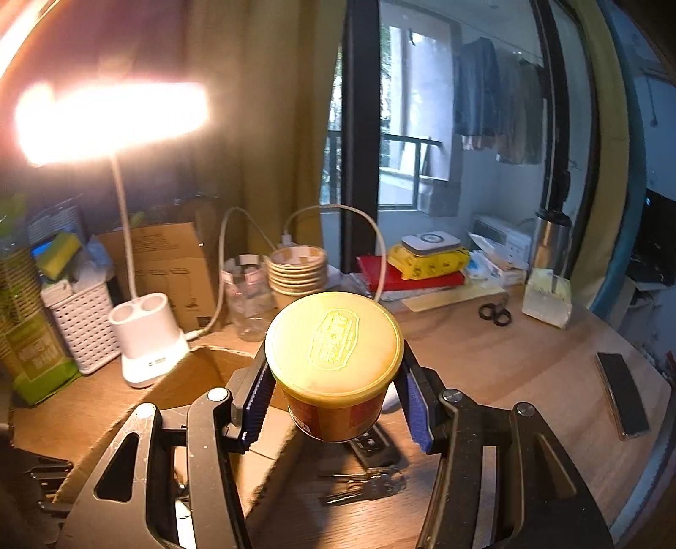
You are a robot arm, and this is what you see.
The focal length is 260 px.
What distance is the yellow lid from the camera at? The yellow lid appears at a camera distance of 0.099m.
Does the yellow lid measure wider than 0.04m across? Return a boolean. True
